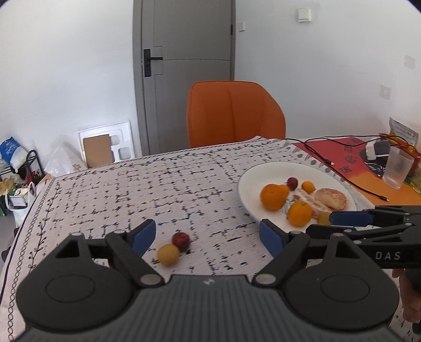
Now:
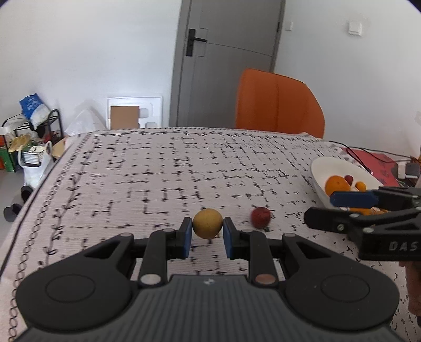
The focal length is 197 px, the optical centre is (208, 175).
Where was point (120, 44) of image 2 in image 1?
[81, 76]
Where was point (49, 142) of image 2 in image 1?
[31, 183]
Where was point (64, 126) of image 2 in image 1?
[43, 164]
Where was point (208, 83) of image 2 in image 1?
[171, 99]
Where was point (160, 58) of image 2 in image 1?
[121, 84]
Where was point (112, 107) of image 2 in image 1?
[84, 139]
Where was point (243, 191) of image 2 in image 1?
[169, 218]
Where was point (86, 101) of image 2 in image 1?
[59, 137]
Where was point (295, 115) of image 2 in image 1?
[252, 118]
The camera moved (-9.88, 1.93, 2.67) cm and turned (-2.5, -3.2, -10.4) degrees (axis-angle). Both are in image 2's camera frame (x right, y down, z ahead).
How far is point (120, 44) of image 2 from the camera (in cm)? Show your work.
In image 1: (81, 76)
Lens distortion: too large to triangulate
Depth by eye ≈ 114.9 cm
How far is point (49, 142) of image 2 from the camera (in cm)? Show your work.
In image 1: (31, 183)
Lens distortion: too large to triangulate
Depth by eye ≈ 108.4 cm
